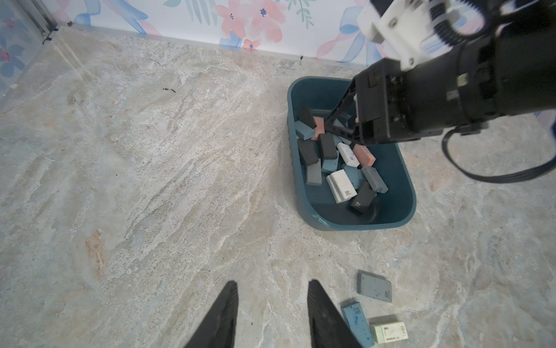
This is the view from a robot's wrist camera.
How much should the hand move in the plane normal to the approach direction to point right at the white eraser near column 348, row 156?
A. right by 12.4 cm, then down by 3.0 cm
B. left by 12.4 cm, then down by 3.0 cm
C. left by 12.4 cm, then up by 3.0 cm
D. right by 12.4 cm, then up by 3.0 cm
A. right by 12.4 cm, then down by 3.0 cm
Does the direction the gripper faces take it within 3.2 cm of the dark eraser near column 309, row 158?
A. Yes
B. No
B. No
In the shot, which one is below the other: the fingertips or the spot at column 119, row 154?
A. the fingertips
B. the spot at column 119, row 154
A. the fingertips
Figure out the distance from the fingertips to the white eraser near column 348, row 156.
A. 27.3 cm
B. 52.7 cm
A. 27.3 cm
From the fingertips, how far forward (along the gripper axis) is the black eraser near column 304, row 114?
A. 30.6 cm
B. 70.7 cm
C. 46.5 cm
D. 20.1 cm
A. 30.6 cm
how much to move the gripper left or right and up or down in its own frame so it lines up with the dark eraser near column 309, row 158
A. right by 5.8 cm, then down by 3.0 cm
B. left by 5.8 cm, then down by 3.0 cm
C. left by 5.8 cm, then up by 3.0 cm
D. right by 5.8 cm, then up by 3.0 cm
A. right by 5.8 cm, then down by 3.0 cm
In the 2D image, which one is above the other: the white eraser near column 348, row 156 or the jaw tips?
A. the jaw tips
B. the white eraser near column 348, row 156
B. the white eraser near column 348, row 156
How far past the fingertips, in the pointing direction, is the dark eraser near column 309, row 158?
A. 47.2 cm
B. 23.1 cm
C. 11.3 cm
B. 23.1 cm
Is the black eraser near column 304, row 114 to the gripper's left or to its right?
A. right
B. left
A. right
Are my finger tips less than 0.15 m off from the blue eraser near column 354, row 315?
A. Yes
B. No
B. No
